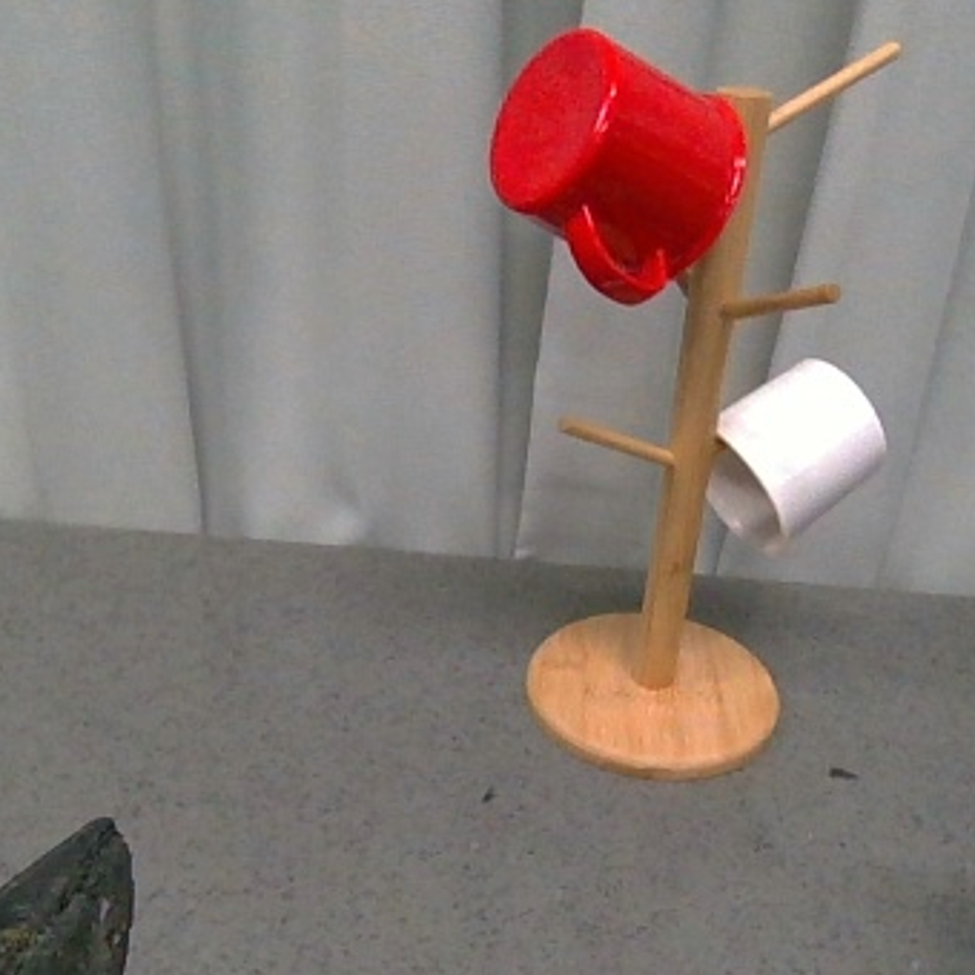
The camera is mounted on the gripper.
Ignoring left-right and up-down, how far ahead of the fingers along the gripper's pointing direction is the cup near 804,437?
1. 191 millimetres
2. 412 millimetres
2
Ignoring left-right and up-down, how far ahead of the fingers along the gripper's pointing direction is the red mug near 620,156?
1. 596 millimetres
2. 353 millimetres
2
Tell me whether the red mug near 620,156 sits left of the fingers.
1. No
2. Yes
1
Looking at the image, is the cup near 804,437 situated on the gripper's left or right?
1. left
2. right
2
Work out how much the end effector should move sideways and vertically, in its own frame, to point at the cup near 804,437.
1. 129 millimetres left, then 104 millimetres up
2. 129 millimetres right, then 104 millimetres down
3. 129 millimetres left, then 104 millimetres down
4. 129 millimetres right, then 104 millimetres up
2
